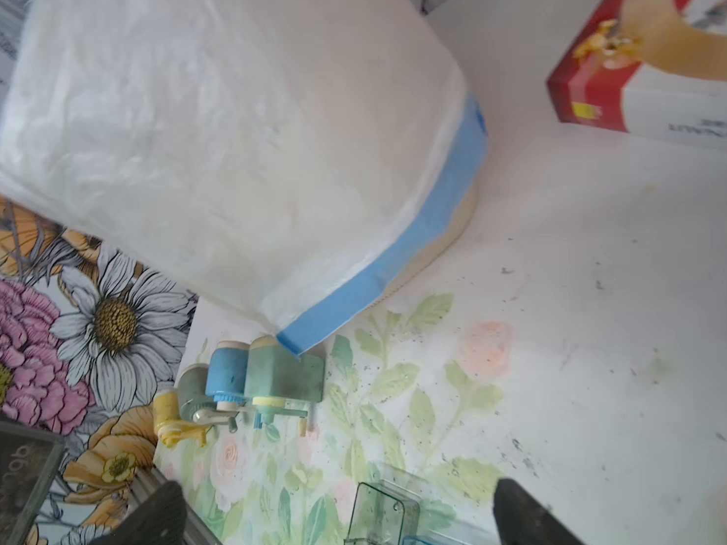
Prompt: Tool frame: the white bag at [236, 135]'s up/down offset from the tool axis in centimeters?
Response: 9 cm up

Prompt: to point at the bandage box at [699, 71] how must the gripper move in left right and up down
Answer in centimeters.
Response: 20 cm right, then 11 cm up

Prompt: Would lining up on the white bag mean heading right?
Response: No

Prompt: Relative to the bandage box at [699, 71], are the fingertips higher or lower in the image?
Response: Lower

